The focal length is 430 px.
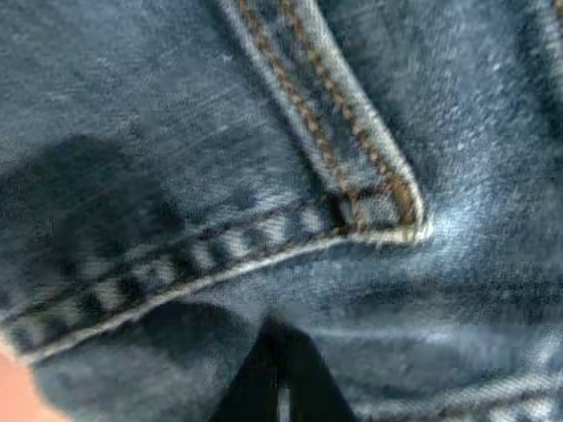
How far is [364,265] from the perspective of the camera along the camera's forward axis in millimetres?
106

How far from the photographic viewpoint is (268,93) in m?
0.10

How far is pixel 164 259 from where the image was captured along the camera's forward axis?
0.357 feet

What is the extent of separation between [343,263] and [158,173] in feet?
0.17

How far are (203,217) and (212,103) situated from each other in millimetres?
28

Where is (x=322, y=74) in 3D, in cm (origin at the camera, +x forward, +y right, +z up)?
(9.3, 0.9, 3.0)

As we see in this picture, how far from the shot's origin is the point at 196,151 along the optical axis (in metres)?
0.10

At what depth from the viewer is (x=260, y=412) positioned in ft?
0.21

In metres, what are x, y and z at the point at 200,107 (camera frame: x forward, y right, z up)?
(0.100, -0.019, 0.024)

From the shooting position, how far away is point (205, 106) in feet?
0.33

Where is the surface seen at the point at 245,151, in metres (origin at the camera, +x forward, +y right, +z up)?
(0.101, -0.008, 0.014)

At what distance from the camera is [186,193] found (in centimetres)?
10.6

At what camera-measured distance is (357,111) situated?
95mm

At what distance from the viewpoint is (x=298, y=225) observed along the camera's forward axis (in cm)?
10.3
